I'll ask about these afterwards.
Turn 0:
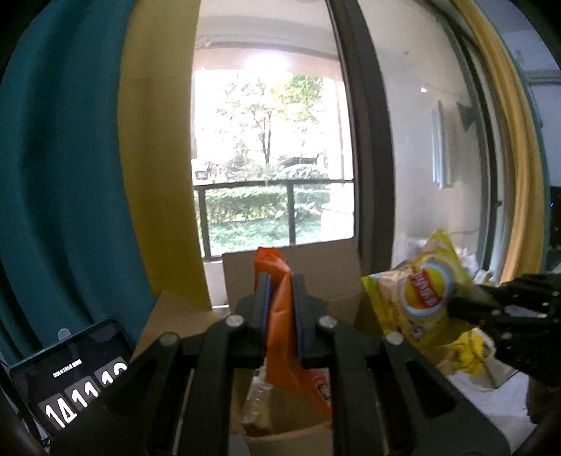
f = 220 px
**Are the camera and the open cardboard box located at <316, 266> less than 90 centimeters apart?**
Yes.

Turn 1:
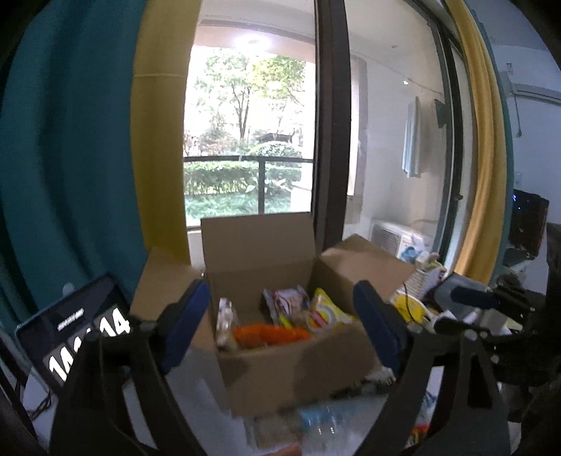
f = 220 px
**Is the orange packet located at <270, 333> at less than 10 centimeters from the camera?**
No.

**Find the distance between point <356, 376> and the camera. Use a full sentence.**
As far as I can tell, point <356, 376> is 27.3 centimeters from the camera.

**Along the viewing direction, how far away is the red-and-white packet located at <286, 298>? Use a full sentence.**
In this image, the depth of the red-and-white packet located at <286, 298> is roughly 44.6 centimeters.

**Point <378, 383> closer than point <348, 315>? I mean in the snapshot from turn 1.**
Yes.

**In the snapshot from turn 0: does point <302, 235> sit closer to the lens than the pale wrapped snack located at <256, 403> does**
No.

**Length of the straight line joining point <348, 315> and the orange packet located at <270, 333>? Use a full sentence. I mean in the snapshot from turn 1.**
The Euclidean distance from point <348, 315> to the orange packet located at <270, 333> measures 18.5 centimeters.

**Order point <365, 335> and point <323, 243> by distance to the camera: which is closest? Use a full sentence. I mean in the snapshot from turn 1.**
Between point <365, 335> and point <323, 243>, the one closer to the camera is point <365, 335>.

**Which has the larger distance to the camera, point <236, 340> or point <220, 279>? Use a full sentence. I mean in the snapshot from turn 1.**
Of point <236, 340> and point <220, 279>, the one sitting further away is point <220, 279>.

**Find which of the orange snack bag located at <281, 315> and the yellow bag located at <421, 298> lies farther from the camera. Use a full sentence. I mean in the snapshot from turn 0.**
Between the orange snack bag located at <281, 315> and the yellow bag located at <421, 298>, the one lying at greater depth is the yellow bag.

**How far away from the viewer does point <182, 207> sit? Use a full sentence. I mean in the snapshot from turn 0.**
The distance between the camera and point <182, 207> comes out to 25.2 centimeters.

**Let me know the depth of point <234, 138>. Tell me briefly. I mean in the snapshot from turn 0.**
Point <234, 138> has a depth from the camera of 164.4 centimeters.

